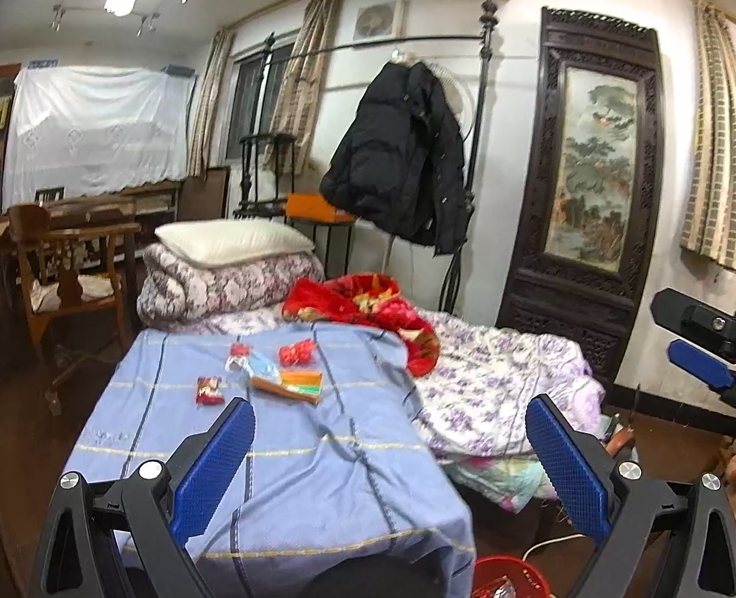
In camera coordinates, the blue striped sheet at 304,474 has a depth of 34.9 cm.
The range from the camera to the smaller red scrap at 238,349 is 55.6 cm.
From the blue striped sheet at 304,474 to pixel 127,304 it is 172.4 cm.
Measured from the camera, the closer of pixel 182,265 and pixel 230,449 is pixel 230,449.
In this image, the depth of pixel 127,304 is roughly 150.8 cm.
Looking through the camera, pixel 542,503 is about 79.9 cm away.
Pixel 164,108 appears at a camera distance of 248.9 cm.
From where the picture was taken, pixel 197,179 is about 279.6 cm away.
